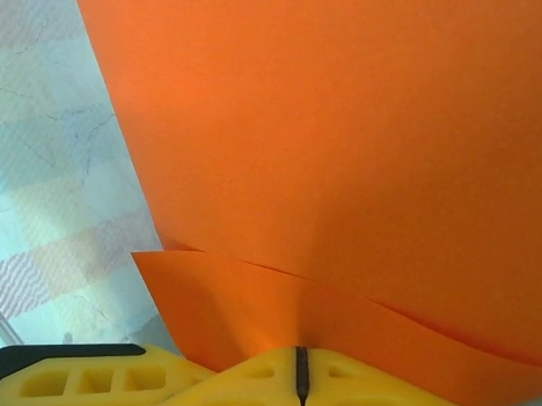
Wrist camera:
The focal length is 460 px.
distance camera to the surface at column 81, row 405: 0.109 m
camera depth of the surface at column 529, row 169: 0.048 m
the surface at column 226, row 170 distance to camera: 0.089 m
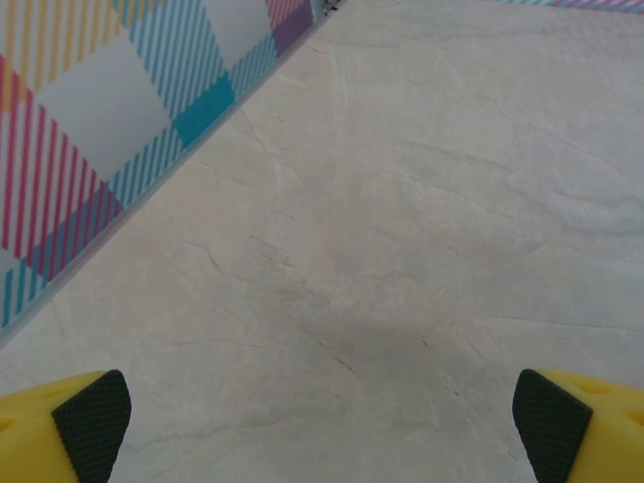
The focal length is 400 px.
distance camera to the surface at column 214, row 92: 0.401 m
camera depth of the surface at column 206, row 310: 0.235 m
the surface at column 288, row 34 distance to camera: 0.475 m
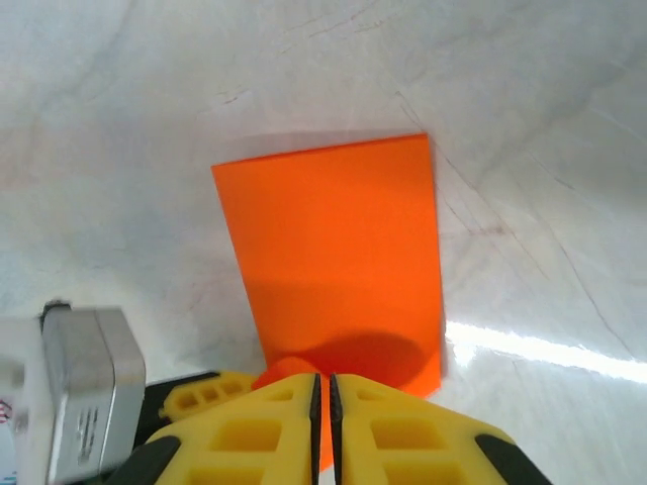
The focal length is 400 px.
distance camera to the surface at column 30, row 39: 0.260 m
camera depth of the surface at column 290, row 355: 0.203 m
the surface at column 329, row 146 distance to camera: 0.158 m
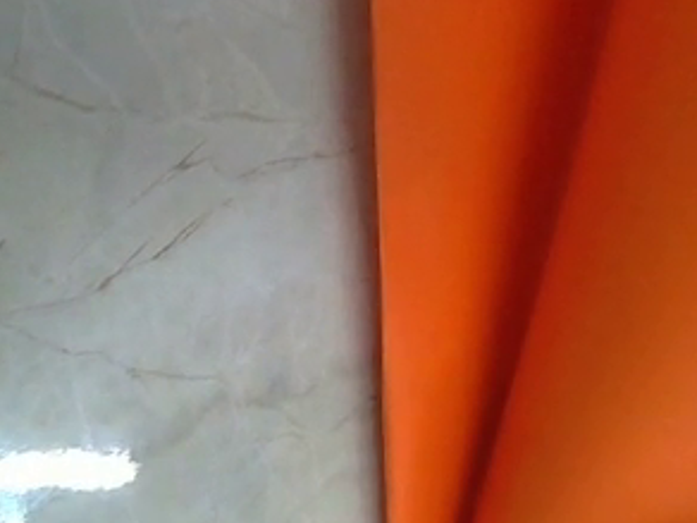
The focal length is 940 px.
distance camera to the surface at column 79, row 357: 0.122 m
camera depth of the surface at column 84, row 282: 0.119 m
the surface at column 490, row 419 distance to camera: 0.172 m
